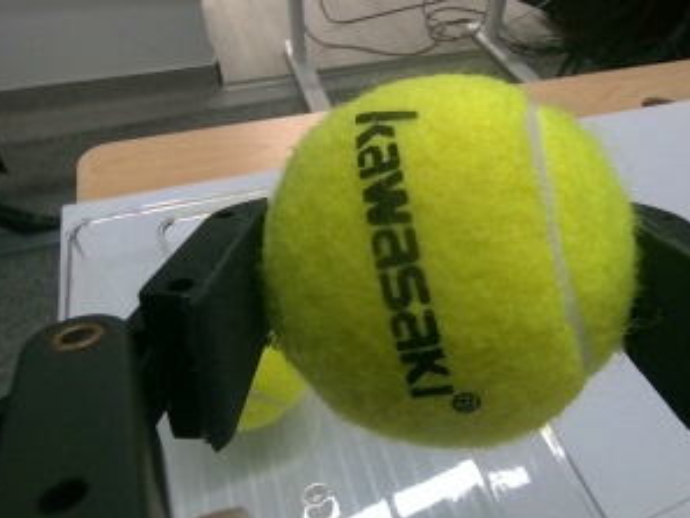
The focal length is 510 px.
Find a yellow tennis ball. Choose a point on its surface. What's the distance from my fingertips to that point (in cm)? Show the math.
Where the fingertips would meet: at (428, 257), depth ≈ 10.8 cm
Yellow tennis ball: at (449, 240), depth ≈ 7.4 cm
Ahead = object depth − fingertip depth = 7.4 − 10.8 = -3.4 cm
Right of the fingertips ≈ 0.2 cm
Down from the fingertips ≈ -0.1 cm
Total distance = √(ahead² + right² + down²) = √((-3.4)² + 0.2² + (-0.1)²) = 3.4 cm
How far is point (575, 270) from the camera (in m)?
0.077
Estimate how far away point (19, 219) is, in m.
1.137
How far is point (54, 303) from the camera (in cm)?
107.5
